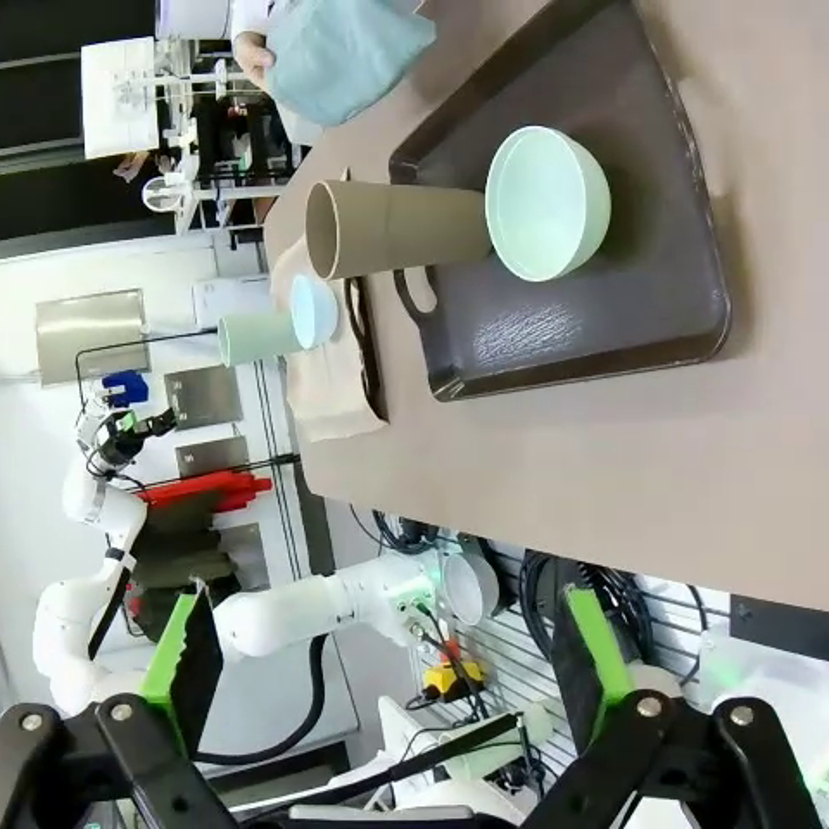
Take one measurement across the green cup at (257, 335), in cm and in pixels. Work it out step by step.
Real span ≈ 8.1 cm
Endpoints: (252, 312), (263, 358)
Span in pixels = √((263 - 252)² + (358 - 312)²) = 47 px
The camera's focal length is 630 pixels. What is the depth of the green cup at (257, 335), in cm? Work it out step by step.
Distance from the camera = focal length × real span / span in pixels = 630 × 8.1 / 47 = 108.6 cm
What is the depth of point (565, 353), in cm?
50.7
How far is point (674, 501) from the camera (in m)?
0.42
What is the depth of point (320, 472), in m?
1.22
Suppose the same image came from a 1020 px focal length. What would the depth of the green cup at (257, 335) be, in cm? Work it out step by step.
Distance from the camera = focal length × real span / span in pixels = 1020 × 8.1 / 47 = 175.8 cm
